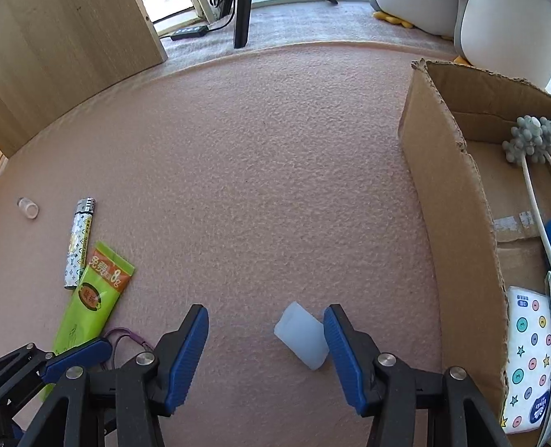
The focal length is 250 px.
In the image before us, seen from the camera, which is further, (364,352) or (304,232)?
(304,232)

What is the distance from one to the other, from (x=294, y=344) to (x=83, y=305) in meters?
0.150

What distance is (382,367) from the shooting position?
0.068 m

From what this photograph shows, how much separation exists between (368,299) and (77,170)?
30.4 centimetres

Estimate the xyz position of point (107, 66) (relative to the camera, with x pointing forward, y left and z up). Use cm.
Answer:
(25.6, 24.0, 23.9)

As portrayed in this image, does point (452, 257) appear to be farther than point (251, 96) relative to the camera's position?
No

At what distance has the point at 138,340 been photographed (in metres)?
0.133

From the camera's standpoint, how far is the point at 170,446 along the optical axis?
0.333 ft

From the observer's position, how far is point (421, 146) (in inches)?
4.54

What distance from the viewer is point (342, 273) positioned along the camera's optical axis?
129 mm

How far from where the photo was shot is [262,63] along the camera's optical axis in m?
0.216

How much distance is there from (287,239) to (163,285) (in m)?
0.082

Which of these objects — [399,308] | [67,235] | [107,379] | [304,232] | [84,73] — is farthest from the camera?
[84,73]

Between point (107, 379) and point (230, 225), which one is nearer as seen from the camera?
point (107, 379)

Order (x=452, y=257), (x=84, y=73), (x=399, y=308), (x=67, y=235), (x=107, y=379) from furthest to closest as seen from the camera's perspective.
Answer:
(x=84, y=73), (x=67, y=235), (x=399, y=308), (x=452, y=257), (x=107, y=379)

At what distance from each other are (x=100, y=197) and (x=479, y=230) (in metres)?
0.260

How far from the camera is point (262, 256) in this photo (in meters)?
0.141

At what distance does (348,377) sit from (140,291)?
13.6 centimetres

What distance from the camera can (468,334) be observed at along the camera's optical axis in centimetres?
7.4

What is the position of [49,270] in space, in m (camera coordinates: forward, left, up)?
(0.174, 0.225, -0.041)

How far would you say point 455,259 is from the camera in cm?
9.1

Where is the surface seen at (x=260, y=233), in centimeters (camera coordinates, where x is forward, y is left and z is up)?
(14.6, 0.9, -0.6)

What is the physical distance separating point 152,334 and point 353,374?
0.401ft
